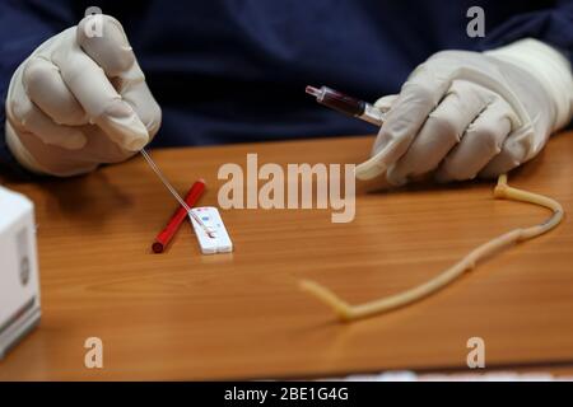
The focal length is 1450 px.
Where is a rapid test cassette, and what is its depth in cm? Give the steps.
Location: (212, 232)
Endpoints: (199, 207), (222, 252)
Size in pixels = √((222 - 199)² + (252 - 207)²) = 51 px
Actual size ≈ 4.1 cm
Depth = focal length × actual size / size in pixels = 1450 × 4.1 / 51 = 116.6 cm
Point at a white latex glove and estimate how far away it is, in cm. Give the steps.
Location: (79, 102)
Endpoints: (21, 163), (131, 50)
Size in pixels = √((131 - 21)² + (163 - 50)²) = 158 px
Actual size ≈ 13.4 cm
Depth = focal length × actual size / size in pixels = 1450 × 13.4 / 158 = 123.0 cm
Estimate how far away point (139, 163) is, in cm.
137.6
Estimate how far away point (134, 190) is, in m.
1.308
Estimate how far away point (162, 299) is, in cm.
110.2
